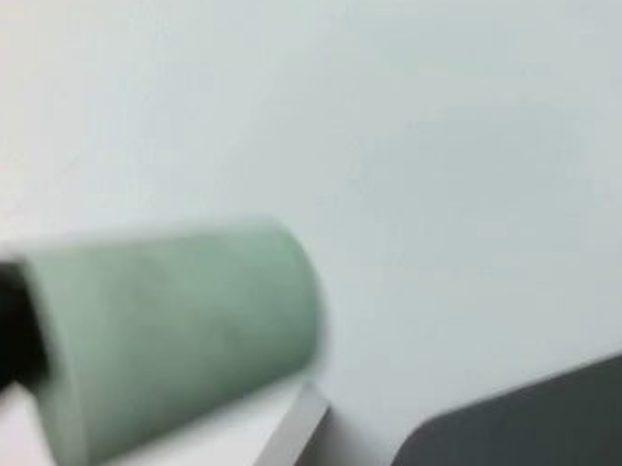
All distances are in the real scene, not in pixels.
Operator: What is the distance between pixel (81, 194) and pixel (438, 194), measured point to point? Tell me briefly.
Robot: Looks like 27.6 centimetres.
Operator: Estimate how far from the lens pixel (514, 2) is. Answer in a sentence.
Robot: Pixel (514, 2) sits about 55.4 centimetres away.
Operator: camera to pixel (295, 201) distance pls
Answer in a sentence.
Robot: Its depth is about 70.7 centimetres.
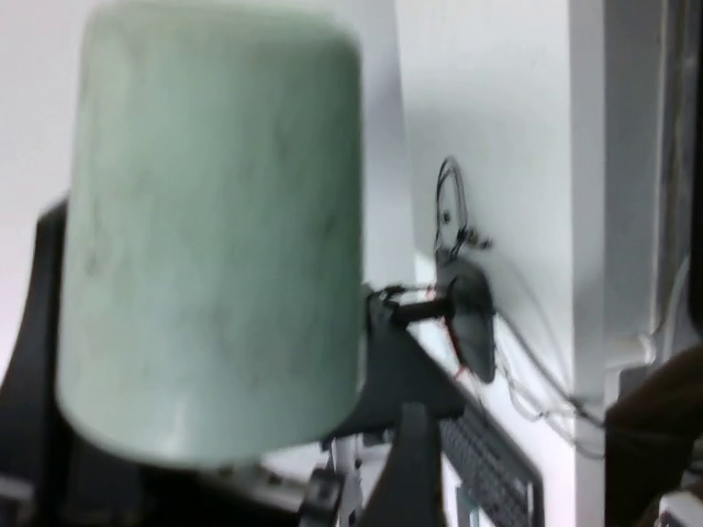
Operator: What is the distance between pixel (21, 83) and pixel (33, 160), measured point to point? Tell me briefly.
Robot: Looks like 8.9 centimetres.
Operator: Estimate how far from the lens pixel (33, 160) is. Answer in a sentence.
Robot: Pixel (33, 160) sits about 79.6 centimetres away.
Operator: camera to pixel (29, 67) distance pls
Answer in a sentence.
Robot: Its depth is about 77.7 centimetres.
